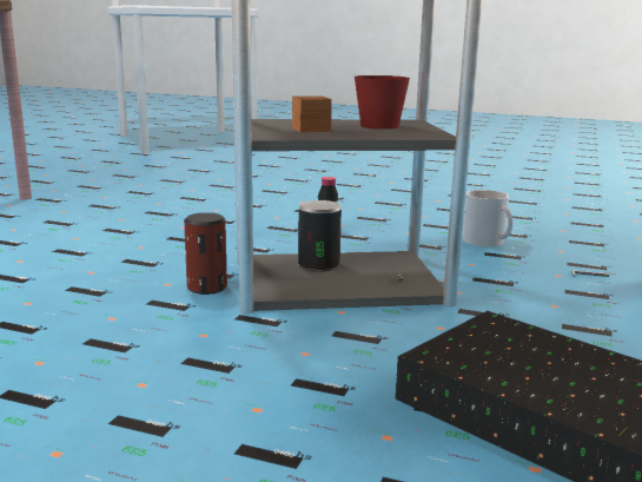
- Checking: how far is the point at (194, 235) from the cube located at (311, 113)? [centimeters] Just the number.
= 26.3
- How far is the point at (331, 305) to the box located at (570, 407)? [centimeters] Just the number.
= 45.5
- What distance separates the point at (194, 235) from the camera? [centimeters] Just the number.
= 110.4
- What's the camera's distance to the cube located at (311, 113)? [centimeters] Just the number.
= 107.7
- Quick one: depth of the point at (428, 324)? [centimeters] Just the number.
= 104.0
- i need the depth for the mug located at (487, 218)
[centimeters] Just the number.
= 139.5
- Pick the farther one: the can located at (205, 252) or the box located at (570, 407).
= can
- 200 cm — is the point at (299, 119) closer than that to the camera?
= Yes.
